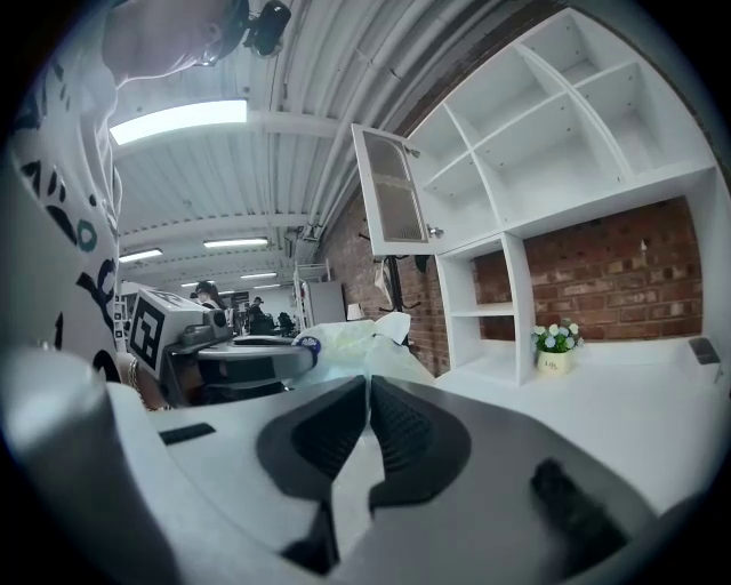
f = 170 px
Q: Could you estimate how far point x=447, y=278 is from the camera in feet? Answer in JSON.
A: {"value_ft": 2.3}
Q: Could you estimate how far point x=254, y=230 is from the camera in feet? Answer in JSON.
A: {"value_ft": 10.3}
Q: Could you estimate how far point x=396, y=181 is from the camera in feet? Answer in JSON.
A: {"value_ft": 2.2}
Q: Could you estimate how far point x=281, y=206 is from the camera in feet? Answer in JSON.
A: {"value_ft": 8.9}
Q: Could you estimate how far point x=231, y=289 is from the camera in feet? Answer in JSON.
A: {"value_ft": 12.2}
